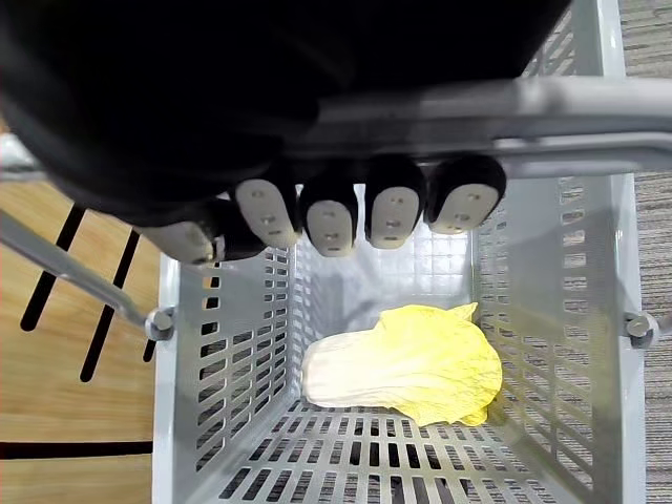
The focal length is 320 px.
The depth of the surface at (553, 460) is 7.8 inches.
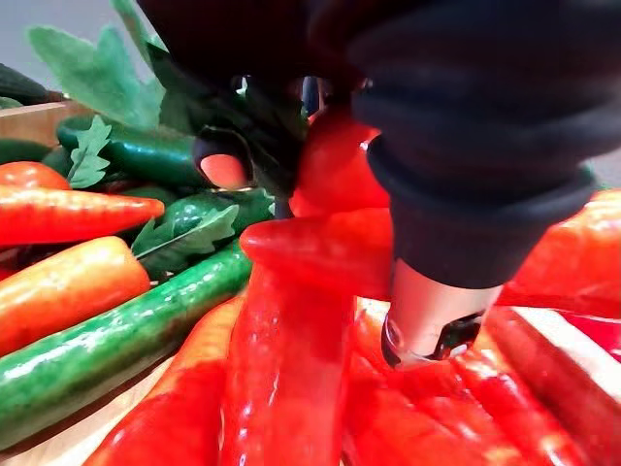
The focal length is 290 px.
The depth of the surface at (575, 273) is 3.0 inches.
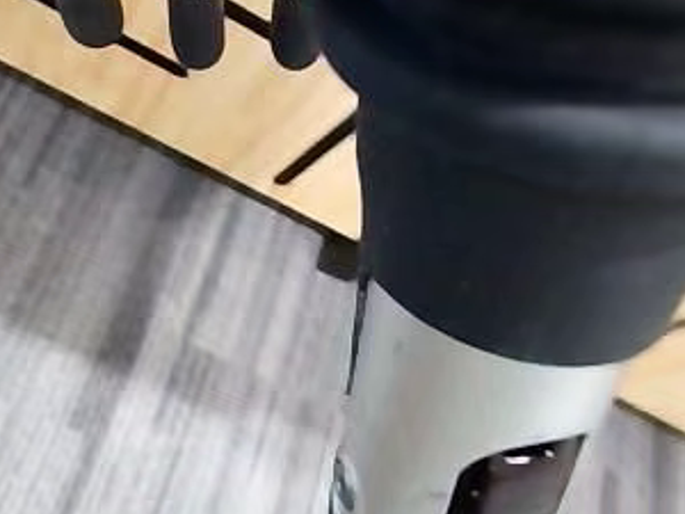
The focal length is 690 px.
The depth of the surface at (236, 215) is 29.2 inches.
